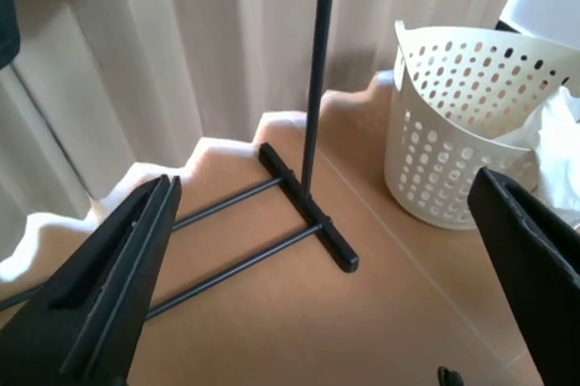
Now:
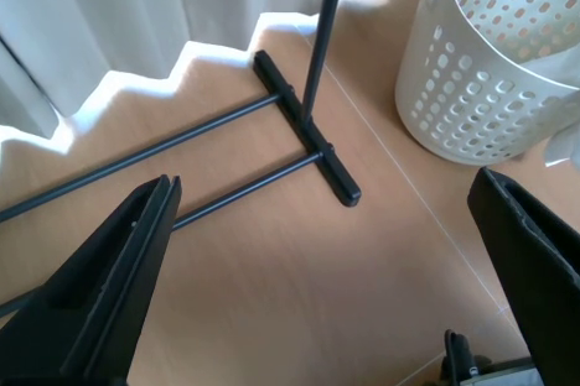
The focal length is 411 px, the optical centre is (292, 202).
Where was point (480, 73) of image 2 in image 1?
[446, 144]
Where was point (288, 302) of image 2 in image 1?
[295, 362]
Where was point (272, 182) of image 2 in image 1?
[277, 252]
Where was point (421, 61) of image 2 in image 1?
[399, 140]
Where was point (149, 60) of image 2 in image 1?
[168, 150]
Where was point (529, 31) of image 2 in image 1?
[494, 114]
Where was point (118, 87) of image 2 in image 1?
[141, 175]
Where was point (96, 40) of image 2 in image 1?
[126, 138]
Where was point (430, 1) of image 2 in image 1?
[398, 91]
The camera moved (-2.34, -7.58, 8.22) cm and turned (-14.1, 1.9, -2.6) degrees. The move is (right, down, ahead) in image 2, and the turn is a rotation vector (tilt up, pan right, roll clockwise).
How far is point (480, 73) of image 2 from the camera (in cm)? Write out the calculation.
In image 1: (446, 144)
Lens distortion: small
With the camera's turn undone = (446, 144) rotated by (14.1, -1.9, 2.6) degrees = (445, 44)
Disparity in x = 445 − 480 = -35 px
Pixels from centre = 445 − 292 = 153 px
Depth = (focal length × move right − pixels from centre × move ahead) ÷ disparity = (411 × (-2.34) − 153 × 8.22) ÷ (-35) = (-961.74 − 1257.66) ÷ (-35) = -2219.4 ÷ (-35) = 63.4 cm
